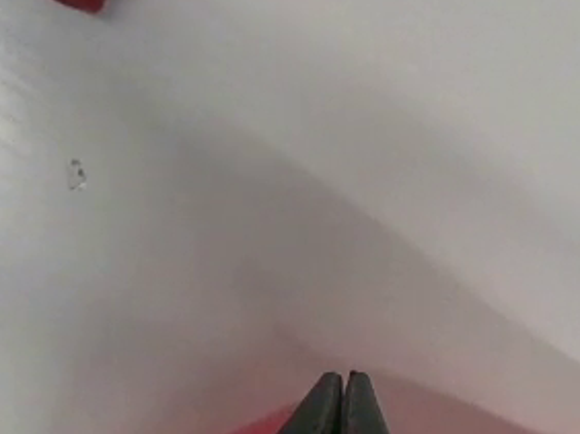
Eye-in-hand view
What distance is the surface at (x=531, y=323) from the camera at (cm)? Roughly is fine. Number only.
23
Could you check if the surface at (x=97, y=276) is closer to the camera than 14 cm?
No.
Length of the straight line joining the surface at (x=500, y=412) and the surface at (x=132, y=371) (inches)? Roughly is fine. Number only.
4
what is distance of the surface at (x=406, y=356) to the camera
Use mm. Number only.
225
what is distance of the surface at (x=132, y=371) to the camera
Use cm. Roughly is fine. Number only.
21
